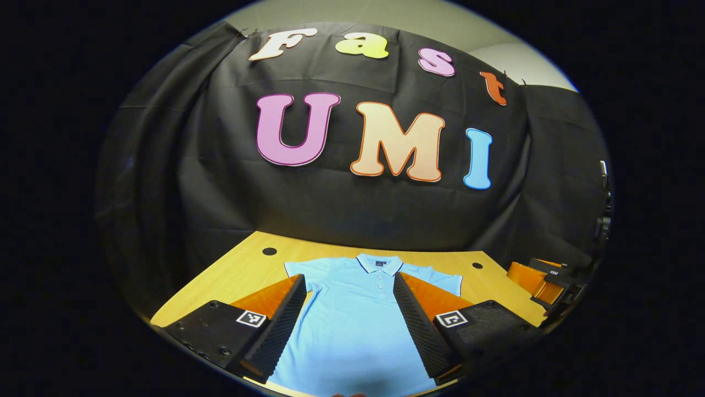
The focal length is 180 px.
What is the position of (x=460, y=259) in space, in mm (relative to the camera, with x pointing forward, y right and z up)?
(605, 451, -273)

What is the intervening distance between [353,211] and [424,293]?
1.699 feet

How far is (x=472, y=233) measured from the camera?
0.646 meters

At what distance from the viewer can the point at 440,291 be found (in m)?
0.103

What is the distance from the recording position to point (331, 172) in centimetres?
58.0

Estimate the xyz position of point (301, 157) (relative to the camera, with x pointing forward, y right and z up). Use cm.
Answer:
(55.6, -17.4, 17.0)

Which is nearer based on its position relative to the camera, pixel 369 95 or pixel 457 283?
pixel 457 283

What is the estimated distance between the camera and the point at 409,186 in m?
0.596

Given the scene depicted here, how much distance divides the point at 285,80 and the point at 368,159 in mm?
494

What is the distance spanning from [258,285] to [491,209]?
36.85 inches

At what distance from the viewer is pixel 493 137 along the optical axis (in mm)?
551

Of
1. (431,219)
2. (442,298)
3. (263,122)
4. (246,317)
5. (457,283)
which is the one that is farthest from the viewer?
(431,219)

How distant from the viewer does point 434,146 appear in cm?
56.2

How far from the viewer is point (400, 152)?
565 mm

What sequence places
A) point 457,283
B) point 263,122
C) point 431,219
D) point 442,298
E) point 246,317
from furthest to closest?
point 431,219
point 263,122
point 457,283
point 442,298
point 246,317

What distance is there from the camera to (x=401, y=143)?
559mm

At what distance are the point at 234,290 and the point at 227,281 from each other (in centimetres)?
4.4

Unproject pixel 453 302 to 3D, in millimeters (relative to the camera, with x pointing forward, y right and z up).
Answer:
(84, 66, -74)

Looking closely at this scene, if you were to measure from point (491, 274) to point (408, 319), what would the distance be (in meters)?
0.630

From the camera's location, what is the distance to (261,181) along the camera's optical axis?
57.3 cm

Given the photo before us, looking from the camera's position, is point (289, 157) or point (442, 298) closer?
point (442, 298)

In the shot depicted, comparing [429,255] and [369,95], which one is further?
[429,255]

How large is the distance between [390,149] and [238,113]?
600 millimetres
